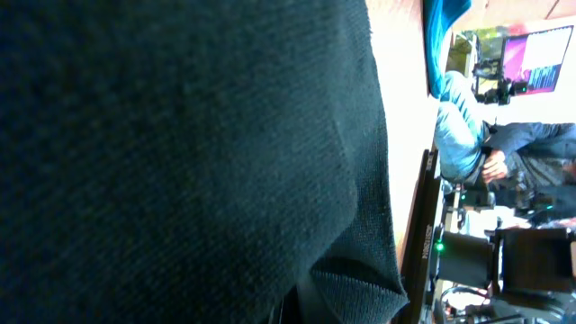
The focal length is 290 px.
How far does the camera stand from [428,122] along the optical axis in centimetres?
44.4

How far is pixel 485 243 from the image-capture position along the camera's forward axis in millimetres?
337

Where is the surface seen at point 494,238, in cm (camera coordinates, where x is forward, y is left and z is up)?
(34.2, -24.3, -9.0)

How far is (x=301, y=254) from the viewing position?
0.253 ft

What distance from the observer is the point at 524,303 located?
29.9 centimetres

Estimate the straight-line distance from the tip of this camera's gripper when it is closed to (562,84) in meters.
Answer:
2.031

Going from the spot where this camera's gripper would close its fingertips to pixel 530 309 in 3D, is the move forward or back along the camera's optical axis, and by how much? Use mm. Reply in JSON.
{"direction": "forward", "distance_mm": 200}

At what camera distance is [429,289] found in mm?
344

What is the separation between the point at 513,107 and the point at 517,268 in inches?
66.03

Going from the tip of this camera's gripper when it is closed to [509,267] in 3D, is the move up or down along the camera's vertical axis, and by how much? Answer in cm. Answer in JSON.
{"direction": "down", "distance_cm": 8.0}

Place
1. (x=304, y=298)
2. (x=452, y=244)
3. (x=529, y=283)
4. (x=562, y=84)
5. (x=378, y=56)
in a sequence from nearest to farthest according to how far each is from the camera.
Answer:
(x=304, y=298)
(x=378, y=56)
(x=529, y=283)
(x=452, y=244)
(x=562, y=84)

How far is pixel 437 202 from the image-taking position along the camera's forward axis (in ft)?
1.242

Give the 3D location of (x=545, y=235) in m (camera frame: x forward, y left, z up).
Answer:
(0.300, -0.267, -0.075)

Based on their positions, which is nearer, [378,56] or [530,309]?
[378,56]

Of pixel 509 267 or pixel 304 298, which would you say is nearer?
pixel 304 298

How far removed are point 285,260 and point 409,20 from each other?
0.292 meters

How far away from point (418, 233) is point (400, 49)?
22.7 centimetres

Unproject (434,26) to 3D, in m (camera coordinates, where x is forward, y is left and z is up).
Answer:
(0.351, -0.177, 0.166)

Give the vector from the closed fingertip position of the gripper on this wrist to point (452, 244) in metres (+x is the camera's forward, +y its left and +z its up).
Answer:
(0.259, -0.201, -0.066)

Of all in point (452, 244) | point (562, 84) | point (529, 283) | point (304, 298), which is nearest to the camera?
point (304, 298)

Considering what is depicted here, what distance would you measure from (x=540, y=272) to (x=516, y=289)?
30 mm

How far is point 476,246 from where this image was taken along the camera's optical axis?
1.117 ft

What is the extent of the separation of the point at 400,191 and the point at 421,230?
3.87 inches

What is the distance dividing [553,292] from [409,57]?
0.269 m

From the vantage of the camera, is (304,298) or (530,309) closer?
(304,298)

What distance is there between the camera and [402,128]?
0.967 feet

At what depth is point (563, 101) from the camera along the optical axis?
1.510m
